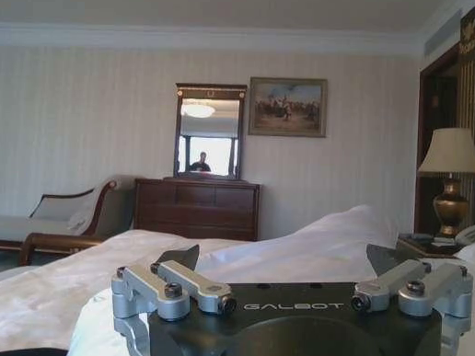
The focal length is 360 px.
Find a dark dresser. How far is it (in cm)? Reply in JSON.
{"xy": [192, 209], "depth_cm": 326.9}
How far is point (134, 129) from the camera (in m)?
3.789
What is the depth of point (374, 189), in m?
3.644
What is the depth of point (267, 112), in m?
3.725
